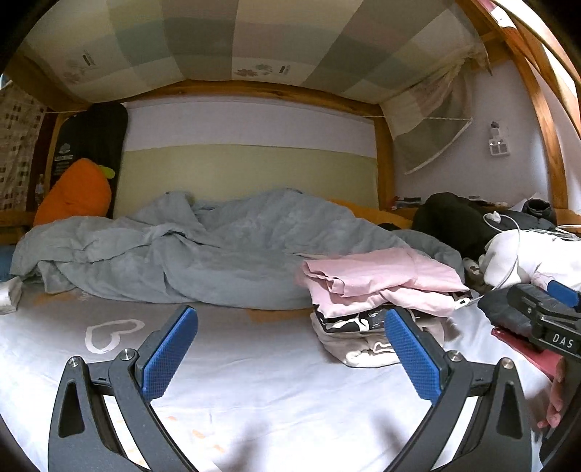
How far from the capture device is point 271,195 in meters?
0.899

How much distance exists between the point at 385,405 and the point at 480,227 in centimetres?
52.5

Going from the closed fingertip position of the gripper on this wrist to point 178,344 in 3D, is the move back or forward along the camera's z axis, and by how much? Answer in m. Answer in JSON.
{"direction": "back", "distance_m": 0.048}

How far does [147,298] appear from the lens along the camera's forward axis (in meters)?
0.437

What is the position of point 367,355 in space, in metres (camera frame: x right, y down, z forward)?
(0.100, 0.145, 0.248)

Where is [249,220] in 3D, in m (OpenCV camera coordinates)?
(-0.142, -0.077, 0.789)

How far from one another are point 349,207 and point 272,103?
0.696 m

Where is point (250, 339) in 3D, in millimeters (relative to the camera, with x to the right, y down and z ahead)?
(-61, 154, 328)

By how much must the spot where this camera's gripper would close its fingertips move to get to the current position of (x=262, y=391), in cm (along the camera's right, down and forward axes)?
(-2.8, 12.5, 6.8)

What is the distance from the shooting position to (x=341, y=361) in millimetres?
261

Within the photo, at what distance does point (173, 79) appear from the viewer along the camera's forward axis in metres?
0.748

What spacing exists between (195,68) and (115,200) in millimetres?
739

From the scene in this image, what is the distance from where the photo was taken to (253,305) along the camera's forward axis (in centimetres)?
44.6

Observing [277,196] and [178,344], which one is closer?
[178,344]

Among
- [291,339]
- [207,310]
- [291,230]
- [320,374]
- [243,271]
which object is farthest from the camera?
[291,230]

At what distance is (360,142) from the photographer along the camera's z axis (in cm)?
119.9

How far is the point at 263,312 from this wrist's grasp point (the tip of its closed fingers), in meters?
0.328

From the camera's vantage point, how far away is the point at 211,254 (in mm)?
532

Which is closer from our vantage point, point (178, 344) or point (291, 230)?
point (178, 344)

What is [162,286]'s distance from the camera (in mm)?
455

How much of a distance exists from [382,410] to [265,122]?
3.936 ft

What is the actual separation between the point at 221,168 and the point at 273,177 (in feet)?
0.862

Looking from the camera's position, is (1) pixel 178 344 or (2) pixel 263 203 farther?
(2) pixel 263 203

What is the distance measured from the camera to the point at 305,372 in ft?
0.796

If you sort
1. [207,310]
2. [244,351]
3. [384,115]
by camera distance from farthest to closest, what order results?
[384,115] → [207,310] → [244,351]

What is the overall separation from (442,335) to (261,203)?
75.1 centimetres

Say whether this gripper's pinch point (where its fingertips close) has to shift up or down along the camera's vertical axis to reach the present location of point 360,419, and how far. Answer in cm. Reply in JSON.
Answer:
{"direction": "down", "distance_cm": 13.2}
